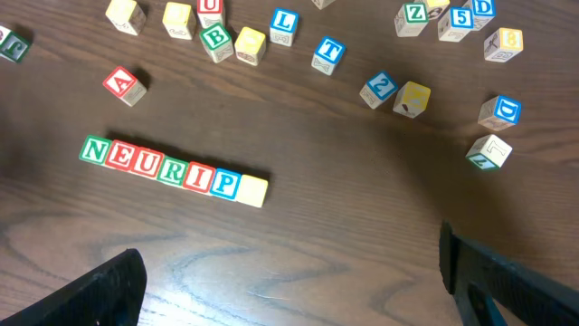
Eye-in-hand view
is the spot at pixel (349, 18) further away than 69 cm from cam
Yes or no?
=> No
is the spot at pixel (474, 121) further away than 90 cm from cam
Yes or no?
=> No
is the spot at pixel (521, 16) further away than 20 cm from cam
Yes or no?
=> Yes
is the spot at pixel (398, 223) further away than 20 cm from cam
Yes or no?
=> Yes
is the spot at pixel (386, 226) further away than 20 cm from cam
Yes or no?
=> Yes
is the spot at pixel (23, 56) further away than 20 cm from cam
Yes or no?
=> Yes
